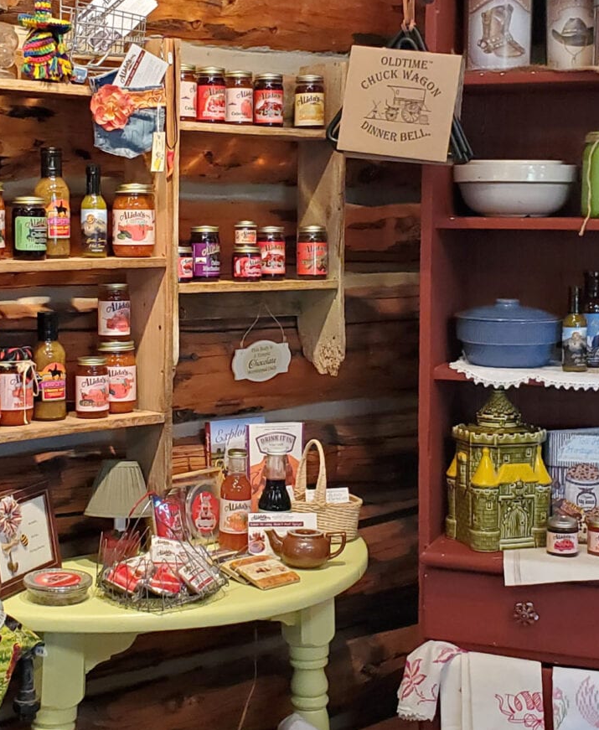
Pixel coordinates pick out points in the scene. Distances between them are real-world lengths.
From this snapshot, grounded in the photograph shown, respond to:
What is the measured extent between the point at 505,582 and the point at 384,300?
2.87 ft

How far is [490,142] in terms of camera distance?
2.89m

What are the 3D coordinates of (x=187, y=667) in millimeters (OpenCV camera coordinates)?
(-255, 688, 2926)

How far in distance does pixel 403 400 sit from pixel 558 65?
3.31 ft

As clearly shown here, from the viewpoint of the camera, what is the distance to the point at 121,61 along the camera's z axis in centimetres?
243

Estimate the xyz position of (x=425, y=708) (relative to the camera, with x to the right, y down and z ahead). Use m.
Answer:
(0.25, 0.69, 2.58)

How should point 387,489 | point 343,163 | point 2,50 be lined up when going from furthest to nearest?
point 387,489 → point 343,163 → point 2,50

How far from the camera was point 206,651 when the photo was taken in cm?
295

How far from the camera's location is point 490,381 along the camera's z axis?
2567mm

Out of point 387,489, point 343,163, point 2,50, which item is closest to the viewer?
point 2,50

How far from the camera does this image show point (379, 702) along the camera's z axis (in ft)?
10.7

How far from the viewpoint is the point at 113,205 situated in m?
2.54

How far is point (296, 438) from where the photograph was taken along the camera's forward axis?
277cm

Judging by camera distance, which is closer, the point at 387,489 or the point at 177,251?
the point at 177,251

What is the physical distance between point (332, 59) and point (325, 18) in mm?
97

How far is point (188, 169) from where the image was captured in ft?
9.16

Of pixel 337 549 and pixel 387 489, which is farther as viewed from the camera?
pixel 387 489

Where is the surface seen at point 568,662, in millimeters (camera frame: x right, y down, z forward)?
(545, 602, 2576)

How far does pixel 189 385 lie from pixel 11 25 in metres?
0.88

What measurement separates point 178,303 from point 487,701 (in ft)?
3.31

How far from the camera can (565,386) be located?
99.7 inches

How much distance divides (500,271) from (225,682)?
115 cm
